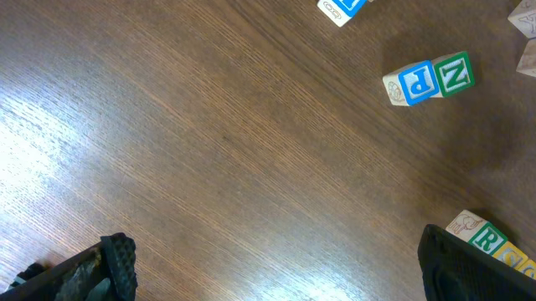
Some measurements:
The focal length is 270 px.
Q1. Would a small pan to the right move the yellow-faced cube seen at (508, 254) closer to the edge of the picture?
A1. no

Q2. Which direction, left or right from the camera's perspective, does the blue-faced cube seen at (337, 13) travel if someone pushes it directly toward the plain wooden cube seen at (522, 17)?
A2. right

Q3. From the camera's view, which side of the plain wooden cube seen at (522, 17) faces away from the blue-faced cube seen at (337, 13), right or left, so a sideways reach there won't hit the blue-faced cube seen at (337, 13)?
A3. right

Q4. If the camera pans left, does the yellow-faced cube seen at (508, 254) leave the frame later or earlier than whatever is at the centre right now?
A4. earlier

